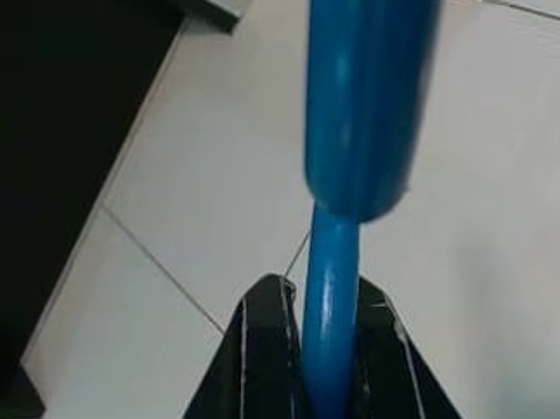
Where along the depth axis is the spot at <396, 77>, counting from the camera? 6.4 cm
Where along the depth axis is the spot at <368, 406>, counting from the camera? 7.6 cm
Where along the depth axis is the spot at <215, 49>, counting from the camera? 116.6 cm
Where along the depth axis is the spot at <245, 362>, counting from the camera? 8.3 cm
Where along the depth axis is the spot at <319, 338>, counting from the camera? 8.0 cm
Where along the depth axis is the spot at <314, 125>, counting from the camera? 7.1 cm
